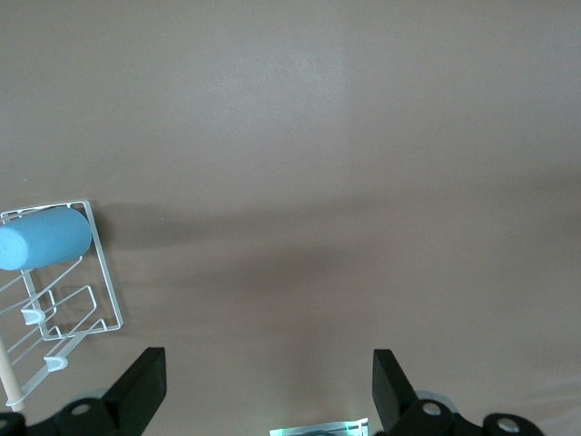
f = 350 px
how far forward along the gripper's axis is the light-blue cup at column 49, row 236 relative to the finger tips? 29.6 cm
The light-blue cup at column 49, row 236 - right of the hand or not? no
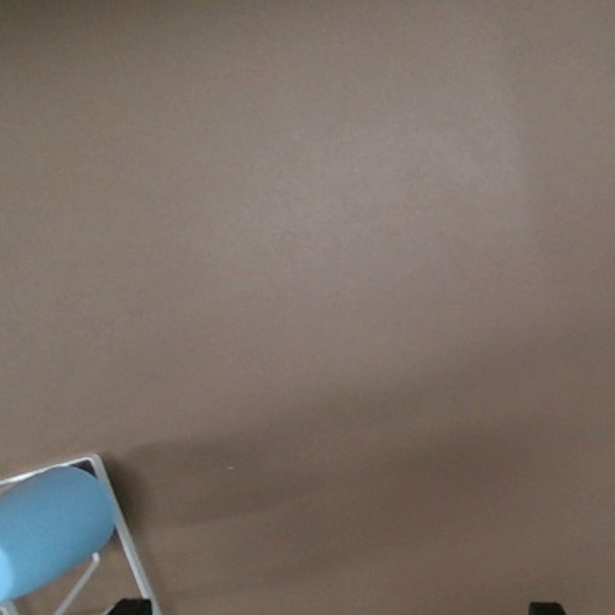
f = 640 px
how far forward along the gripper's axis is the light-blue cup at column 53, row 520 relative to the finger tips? 30.5 cm
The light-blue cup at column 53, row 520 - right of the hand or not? no
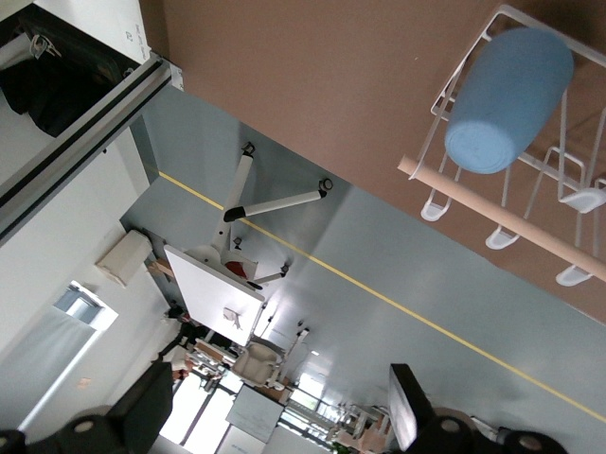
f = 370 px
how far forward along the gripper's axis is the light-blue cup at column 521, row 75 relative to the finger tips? 12.7 cm
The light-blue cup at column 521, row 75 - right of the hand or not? yes
